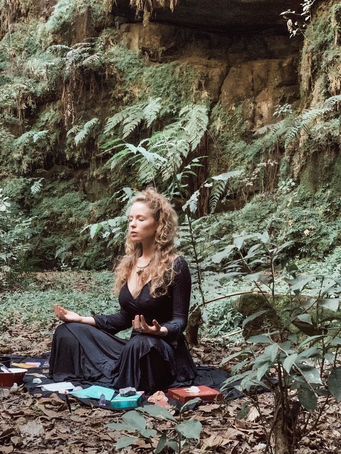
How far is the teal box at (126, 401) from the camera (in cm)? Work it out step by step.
Edges: (110, 403), (142, 399)
Physical size ≈ 19.4 cm
Apparent size = √((142 - 110)² + (403 - 399)²) = 32 px
Focal length ≈ 450 px
Depth = focal length × physical size / apparent size = 450 × 19.4 / 32 = 272.8 cm
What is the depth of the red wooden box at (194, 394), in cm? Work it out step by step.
Edges: (167, 396), (220, 392)
Physical size ≈ 33.7 cm
Apparent size = √((220 - 167)² + (396 - 392)²) = 53 px
Depth = focal length × physical size / apparent size = 450 × 33.7 / 53 = 286.1 cm
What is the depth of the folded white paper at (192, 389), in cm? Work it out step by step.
Edges: (184, 389), (200, 391)
Physical size ≈ 9.9 cm
Apparent size = √((200 - 184)² + (391 - 389)²) = 16 px
Depth = focal length × physical size / apparent size = 450 × 9.9 / 16 = 278.4 cm
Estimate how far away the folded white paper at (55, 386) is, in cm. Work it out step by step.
Edges: (40, 388), (74, 385)
Physical size ≈ 22.7 cm
Apparent size = √((74 - 40)² + (388 - 385)²) = 34 px
Depth = focal length × physical size / apparent size = 450 × 22.7 / 34 = 300.4 cm
